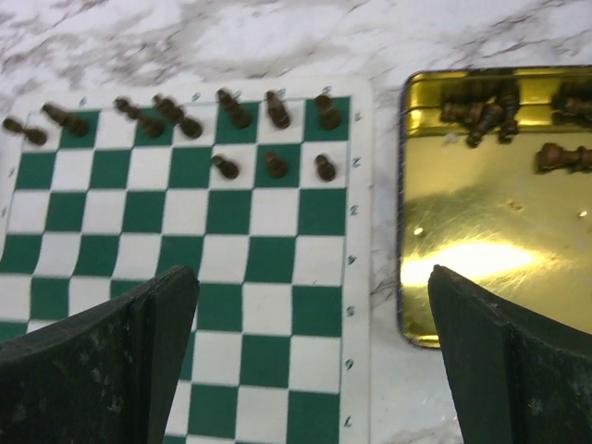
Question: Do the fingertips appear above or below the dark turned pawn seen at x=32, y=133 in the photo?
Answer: below

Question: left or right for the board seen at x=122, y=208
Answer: left

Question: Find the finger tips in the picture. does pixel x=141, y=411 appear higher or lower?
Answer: lower

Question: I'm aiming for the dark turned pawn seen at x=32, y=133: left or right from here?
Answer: left

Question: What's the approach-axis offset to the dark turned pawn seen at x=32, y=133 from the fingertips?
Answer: 204 mm

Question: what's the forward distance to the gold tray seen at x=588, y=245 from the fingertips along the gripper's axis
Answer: 78 mm

